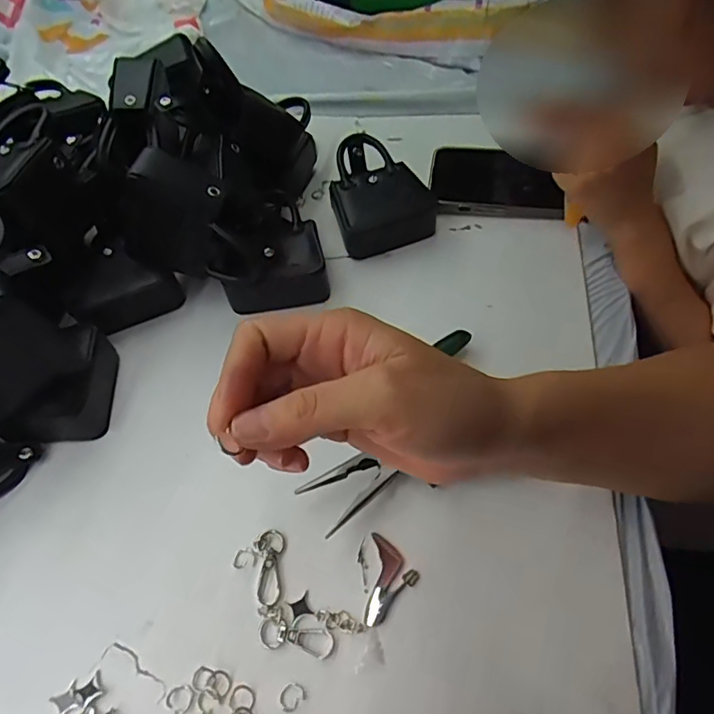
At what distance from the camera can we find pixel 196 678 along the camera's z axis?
0.884ft

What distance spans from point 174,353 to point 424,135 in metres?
0.328

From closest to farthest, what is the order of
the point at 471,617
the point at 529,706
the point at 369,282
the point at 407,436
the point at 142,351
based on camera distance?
the point at 407,436, the point at 529,706, the point at 471,617, the point at 142,351, the point at 369,282

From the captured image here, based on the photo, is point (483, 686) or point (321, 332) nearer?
point (321, 332)

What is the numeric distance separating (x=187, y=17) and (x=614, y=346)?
2.087ft

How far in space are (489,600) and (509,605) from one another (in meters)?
0.011

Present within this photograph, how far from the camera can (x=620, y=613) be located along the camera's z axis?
274 millimetres

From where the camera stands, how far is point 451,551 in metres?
0.296

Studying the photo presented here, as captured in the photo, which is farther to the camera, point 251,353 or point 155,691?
point 155,691

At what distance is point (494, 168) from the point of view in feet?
1.475

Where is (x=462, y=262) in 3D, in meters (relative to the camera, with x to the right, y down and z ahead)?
(0.090, -0.081, 0.455)

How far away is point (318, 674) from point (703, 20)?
1.381 ft

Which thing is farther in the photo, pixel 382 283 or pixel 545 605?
pixel 382 283

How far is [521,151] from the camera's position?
19.68 inches

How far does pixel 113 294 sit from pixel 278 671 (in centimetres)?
28.0

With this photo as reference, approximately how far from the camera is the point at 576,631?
0.273 m

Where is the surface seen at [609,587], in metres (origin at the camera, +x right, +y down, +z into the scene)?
(0.133, 0.122, 0.280)

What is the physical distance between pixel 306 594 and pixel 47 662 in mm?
140

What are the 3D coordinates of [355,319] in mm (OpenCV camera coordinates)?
(-1, -15, 217)

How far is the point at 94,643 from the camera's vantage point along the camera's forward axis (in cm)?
28.4

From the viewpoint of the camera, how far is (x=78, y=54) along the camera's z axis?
2.155 ft

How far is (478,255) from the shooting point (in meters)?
0.456

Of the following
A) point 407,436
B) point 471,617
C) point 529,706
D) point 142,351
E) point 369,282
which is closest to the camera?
point 407,436
